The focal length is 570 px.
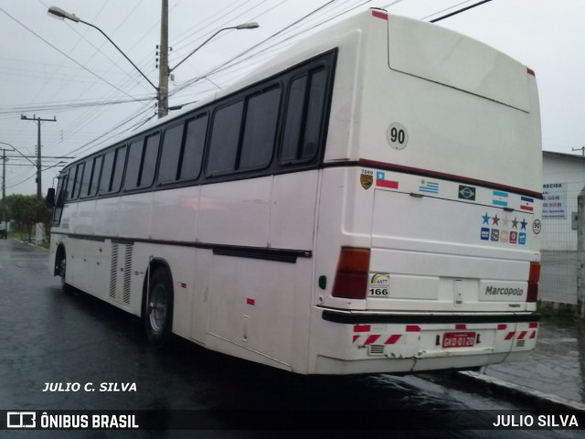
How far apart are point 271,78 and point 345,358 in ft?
9.54

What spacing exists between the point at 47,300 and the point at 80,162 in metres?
3.38

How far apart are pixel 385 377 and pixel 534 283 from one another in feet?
7.70

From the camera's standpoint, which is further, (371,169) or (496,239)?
(496,239)

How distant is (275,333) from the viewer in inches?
205

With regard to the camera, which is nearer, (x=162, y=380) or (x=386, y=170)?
(x=386, y=170)

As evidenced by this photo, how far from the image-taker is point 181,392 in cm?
616

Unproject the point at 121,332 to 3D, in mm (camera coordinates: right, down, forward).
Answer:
(-2822, 1859, 9352)

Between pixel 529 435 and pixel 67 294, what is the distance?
466 inches

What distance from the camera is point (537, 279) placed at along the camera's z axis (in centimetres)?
602

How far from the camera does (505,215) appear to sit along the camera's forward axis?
5719mm

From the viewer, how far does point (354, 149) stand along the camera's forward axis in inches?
183

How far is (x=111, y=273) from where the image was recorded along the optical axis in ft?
34.2

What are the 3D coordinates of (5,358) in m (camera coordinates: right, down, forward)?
(-3.69, 1.79, 7.31)

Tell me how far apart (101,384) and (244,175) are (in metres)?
2.81

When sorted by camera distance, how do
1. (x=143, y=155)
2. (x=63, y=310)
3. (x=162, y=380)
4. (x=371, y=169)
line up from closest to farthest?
(x=371, y=169) < (x=162, y=380) < (x=143, y=155) < (x=63, y=310)

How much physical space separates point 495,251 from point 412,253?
1159mm

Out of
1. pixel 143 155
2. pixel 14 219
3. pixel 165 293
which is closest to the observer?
pixel 165 293

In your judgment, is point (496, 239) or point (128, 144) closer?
point (496, 239)

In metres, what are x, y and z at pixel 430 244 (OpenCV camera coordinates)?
(1.23, 0.22, 5.05)

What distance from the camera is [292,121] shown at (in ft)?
17.6

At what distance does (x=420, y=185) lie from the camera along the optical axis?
198 inches

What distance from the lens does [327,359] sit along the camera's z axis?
15.2 feet
